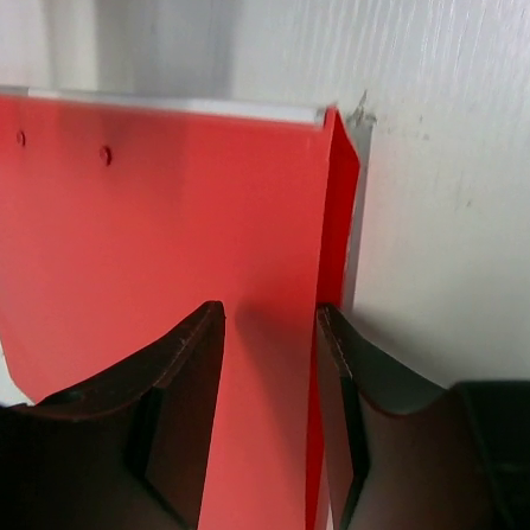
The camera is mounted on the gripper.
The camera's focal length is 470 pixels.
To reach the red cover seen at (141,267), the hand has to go left.
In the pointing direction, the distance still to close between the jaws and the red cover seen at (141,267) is 43 mm.
